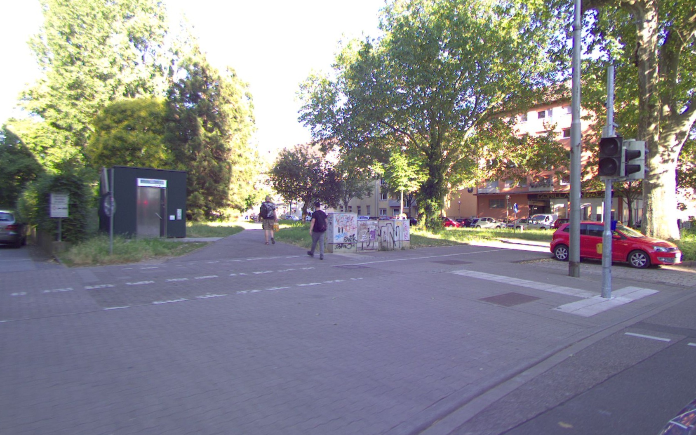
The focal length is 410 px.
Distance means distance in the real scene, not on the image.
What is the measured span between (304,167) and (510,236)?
25246 millimetres

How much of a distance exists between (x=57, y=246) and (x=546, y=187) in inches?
2045

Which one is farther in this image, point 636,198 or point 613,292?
point 636,198

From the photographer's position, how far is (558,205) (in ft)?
170

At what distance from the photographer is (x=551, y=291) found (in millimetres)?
8244

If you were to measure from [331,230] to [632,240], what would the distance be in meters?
10.1

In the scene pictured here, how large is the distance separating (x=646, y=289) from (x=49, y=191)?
16711mm

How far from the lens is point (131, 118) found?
1338 inches

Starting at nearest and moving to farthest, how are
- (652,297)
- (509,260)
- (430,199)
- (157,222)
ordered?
(652,297)
(509,260)
(157,222)
(430,199)

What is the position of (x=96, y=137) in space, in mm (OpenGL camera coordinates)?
(-21236, 6490, -34931)

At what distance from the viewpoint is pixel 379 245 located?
646 inches

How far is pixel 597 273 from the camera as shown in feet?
35.3

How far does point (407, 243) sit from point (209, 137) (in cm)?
2308

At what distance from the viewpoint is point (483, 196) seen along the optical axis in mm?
59461

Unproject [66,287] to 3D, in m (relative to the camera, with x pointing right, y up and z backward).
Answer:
(-5.24, -1.25, -7.70)

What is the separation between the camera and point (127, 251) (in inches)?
476

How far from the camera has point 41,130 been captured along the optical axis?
193ft

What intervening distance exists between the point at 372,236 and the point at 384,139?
3419cm

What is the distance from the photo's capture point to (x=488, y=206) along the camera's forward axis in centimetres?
5883

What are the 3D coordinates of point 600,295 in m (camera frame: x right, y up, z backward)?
(5.00, -1.48, -8.02)

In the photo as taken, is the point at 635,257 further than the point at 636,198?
No

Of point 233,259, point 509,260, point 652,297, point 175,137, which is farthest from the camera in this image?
point 175,137

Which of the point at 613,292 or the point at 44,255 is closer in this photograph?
the point at 613,292
